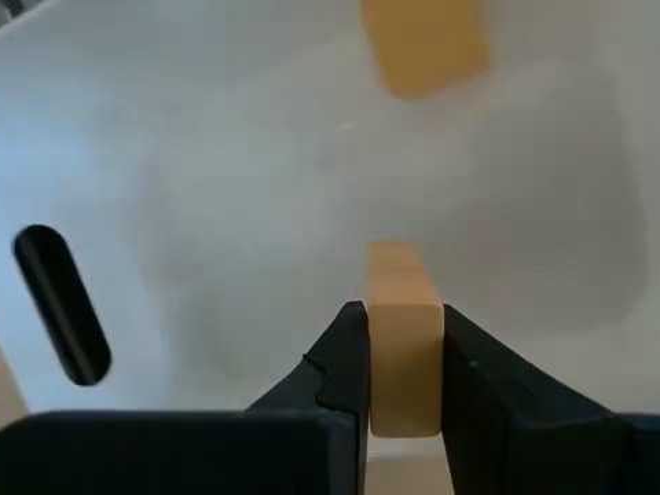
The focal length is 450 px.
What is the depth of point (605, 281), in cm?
15.0
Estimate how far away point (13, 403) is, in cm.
24.8
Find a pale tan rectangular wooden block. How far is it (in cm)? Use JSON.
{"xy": [404, 311], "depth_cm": 8.7}
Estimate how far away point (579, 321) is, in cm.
15.6
